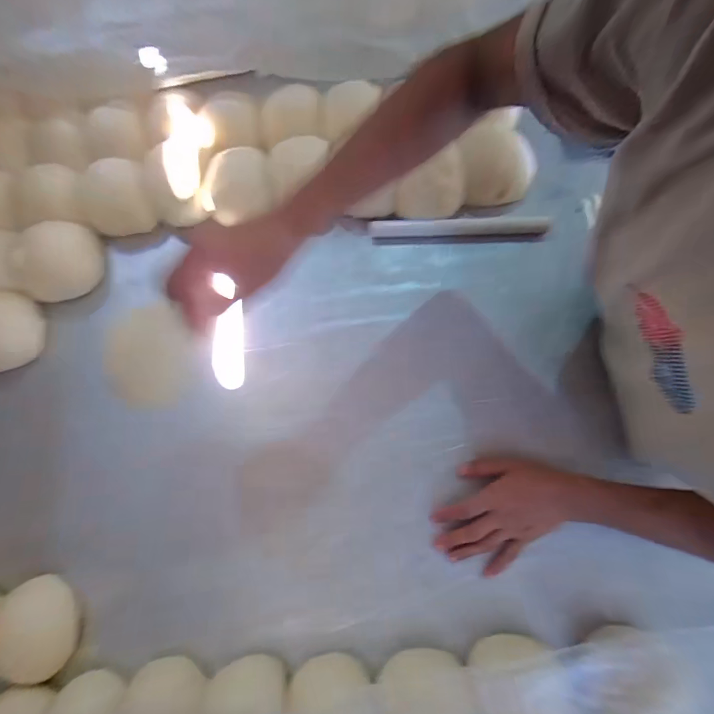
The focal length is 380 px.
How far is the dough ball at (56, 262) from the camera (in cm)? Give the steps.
Edges: (7, 262), (105, 262)
Real span ≈ 14.4 cm
Apparent span = 105 - 7 = 98 px
Depth = focal length * real span / apparent span = 380 * 14.4 / 98 = 55.8 cm
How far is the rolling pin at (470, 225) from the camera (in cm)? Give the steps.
Edges: (367, 229), (551, 224)
Real span ≈ 26.5 cm
Apparent span = sqrt((551 - 367)^2 + (229 - 224)^2) = 184 px
Depth = focal length * real span / apparent span = 380 * 26.5 / 184 = 54.7 cm
